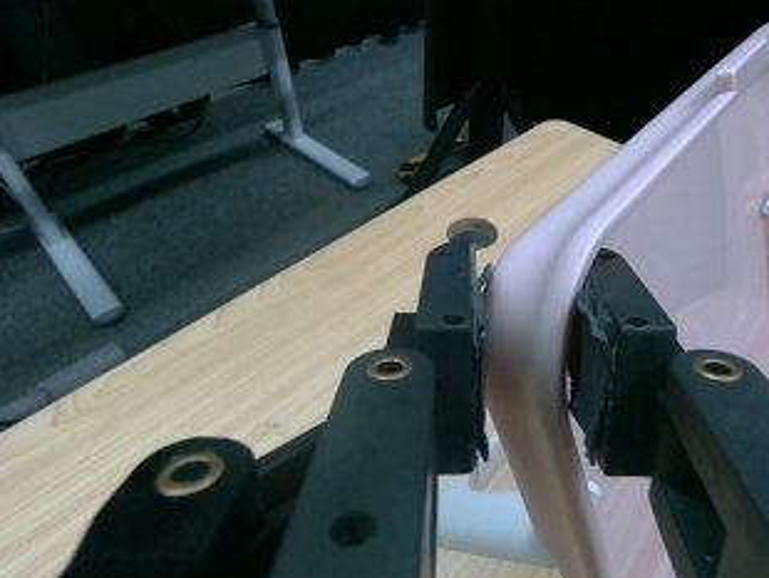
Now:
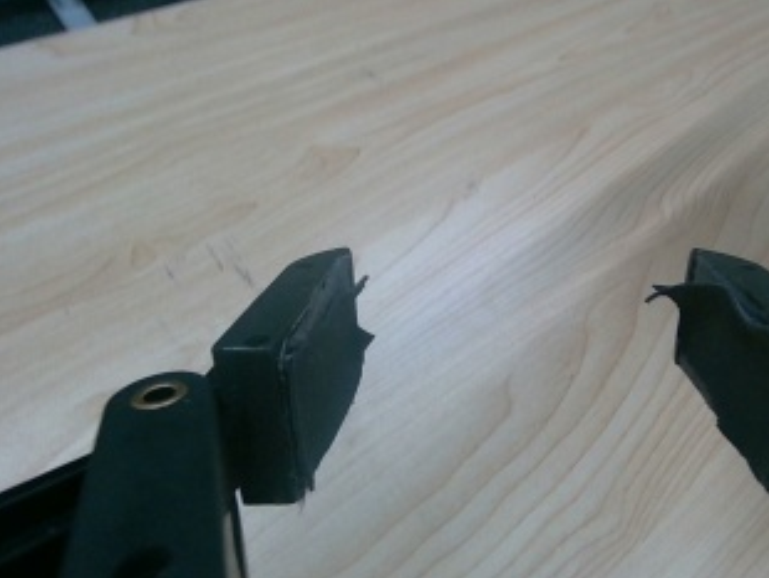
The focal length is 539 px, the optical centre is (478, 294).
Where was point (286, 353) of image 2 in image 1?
on the gripper
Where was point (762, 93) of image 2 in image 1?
hidden
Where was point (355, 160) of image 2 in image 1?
hidden
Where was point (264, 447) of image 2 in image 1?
on the gripper
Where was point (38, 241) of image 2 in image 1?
out of view
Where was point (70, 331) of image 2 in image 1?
out of view
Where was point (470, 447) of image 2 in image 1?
out of view
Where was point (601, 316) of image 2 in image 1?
out of view
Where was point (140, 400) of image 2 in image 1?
on the gripper
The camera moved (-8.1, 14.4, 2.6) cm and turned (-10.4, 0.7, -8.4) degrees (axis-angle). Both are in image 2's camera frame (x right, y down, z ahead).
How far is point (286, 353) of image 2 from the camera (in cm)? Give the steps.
Match in image 1: it moves with the camera, so can't triangulate
Depth ~ 7.3 cm
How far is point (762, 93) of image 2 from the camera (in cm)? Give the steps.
Match in image 1: hidden, so can't triangulate
Depth ~ 39.8 cm
